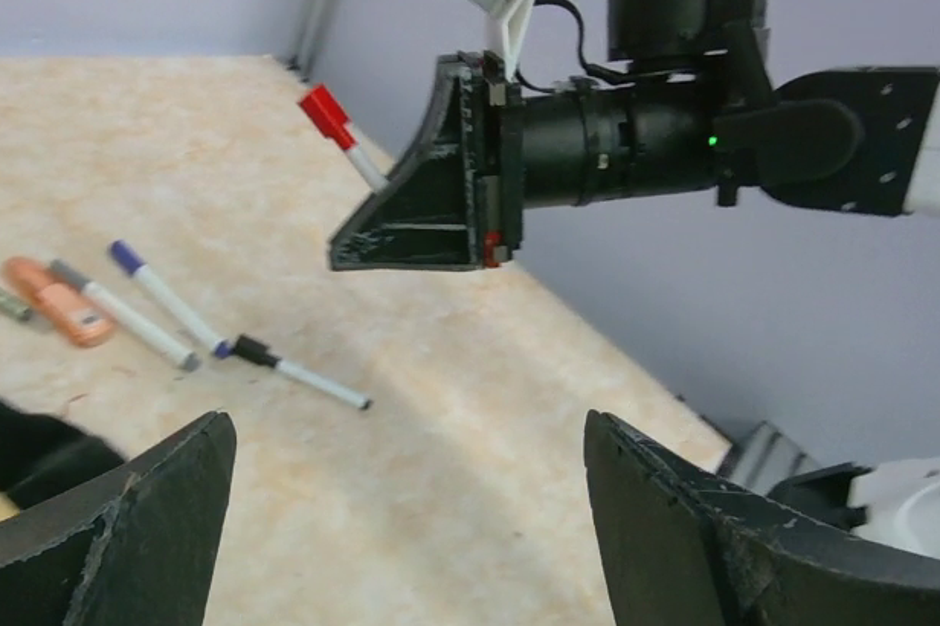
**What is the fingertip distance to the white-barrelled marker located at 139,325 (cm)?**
33.9 centimeters

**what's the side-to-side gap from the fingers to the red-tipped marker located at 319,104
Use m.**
0.044 meters to the left

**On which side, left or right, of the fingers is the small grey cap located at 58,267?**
Left

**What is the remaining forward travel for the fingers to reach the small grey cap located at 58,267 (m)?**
0.244 meters

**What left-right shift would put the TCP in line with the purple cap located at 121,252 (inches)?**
8.2 inches to the left

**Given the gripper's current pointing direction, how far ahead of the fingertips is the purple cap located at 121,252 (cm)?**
27.7 centimeters

